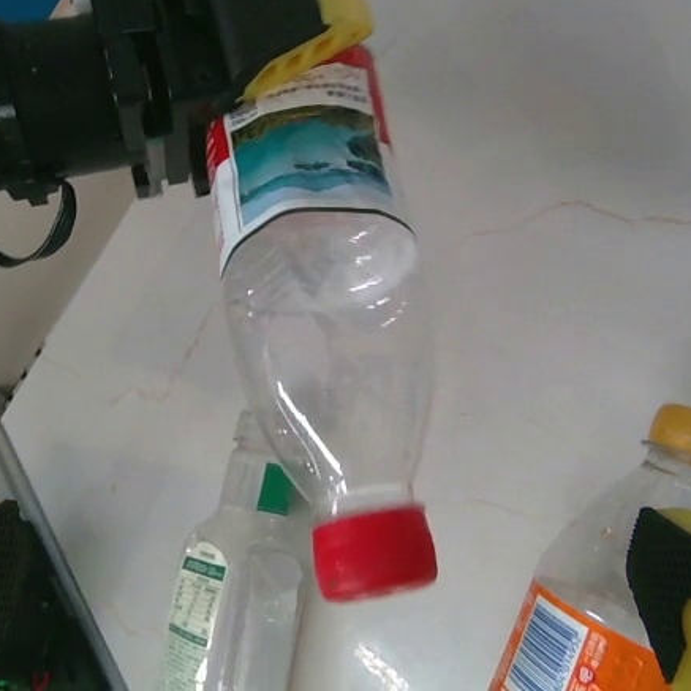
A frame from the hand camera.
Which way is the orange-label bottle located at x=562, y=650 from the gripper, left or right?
right

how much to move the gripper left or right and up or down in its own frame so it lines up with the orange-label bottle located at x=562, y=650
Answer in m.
0.081 m to the right; 0.125 m down

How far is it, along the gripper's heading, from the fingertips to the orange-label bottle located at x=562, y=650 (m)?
0.067 m

